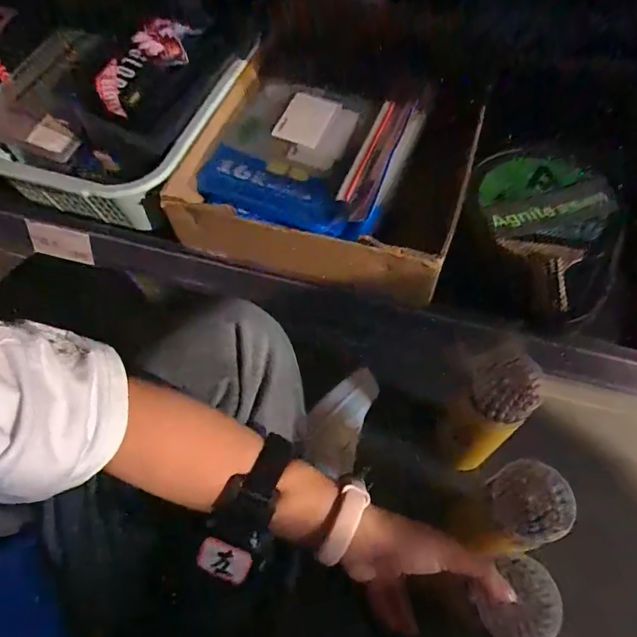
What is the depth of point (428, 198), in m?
0.469
